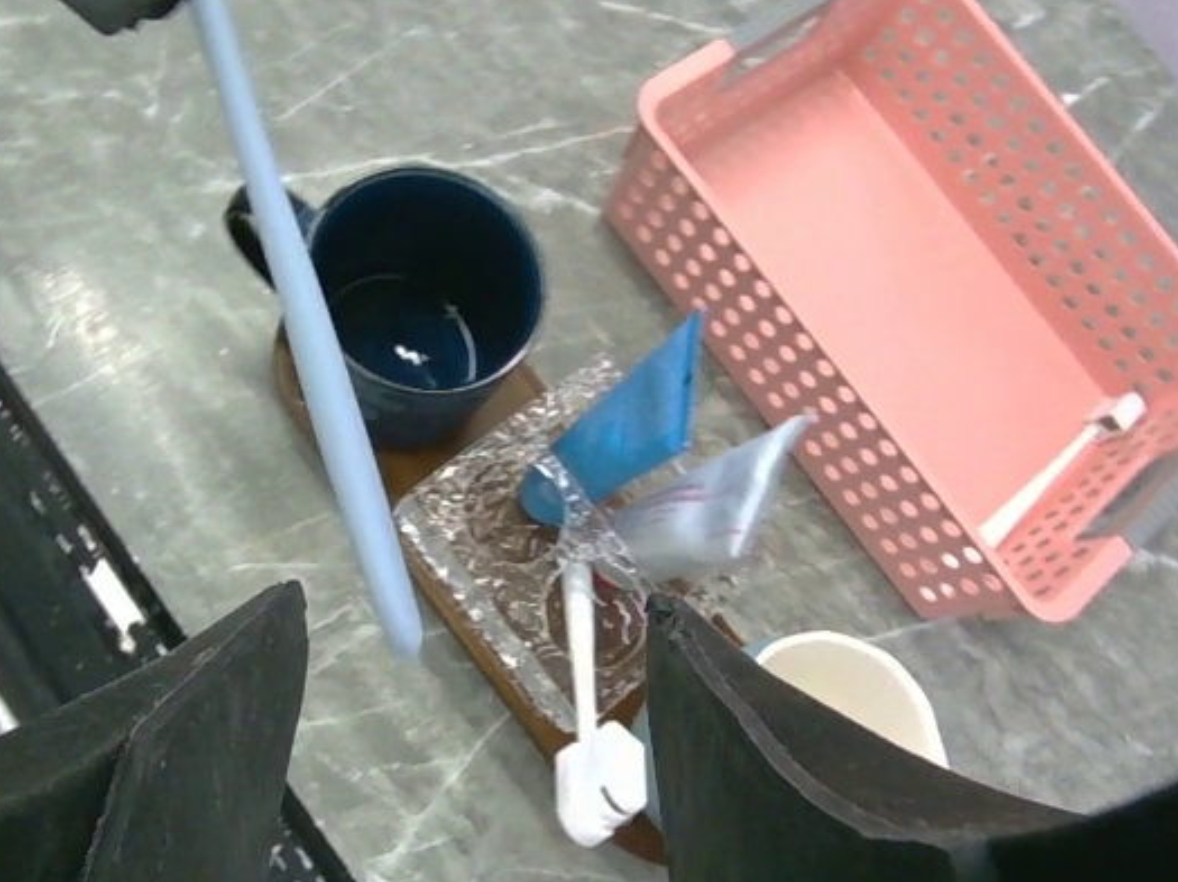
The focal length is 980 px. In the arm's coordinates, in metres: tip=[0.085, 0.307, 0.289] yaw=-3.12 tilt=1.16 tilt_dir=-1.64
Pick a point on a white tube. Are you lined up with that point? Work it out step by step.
White tube: at (716, 503)
Spot straight below the gripper: (362, 708)
Error right in the image ~ 0.094 m
Error up in the image ~ 0.053 m
Image right, in the arm's axes = (cos(yaw), sin(yaw)) = (cos(-3.12), sin(-3.12)) = (-1.000, -0.022)
Image up, in the arm's axes = (-sin(yaw), cos(yaw)) = (0.022, -1.000)
Move = error right * image right + error up * image up = 0.094 * (-1.000, -0.022) + 0.053 * (0.022, -1.000) = (-0.093, -0.055) m
Goal = tip + move = (0.085, 0.307) + (-0.093, -0.055) = (-0.008, 0.252) m
Length of the move = sqrt((-0.093)**2 + (-0.055)**2) = 0.108 m
Lined up (within 0.02 m)? 0.108 >= 0.02, so no
